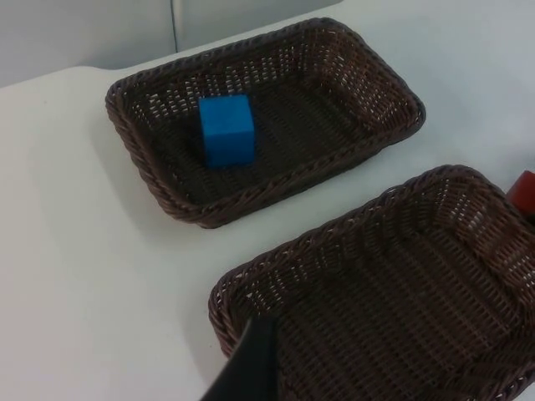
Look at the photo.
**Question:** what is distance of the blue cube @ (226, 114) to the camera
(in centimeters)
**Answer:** 51 centimeters

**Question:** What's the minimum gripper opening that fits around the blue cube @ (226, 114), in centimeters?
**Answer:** 5 centimeters

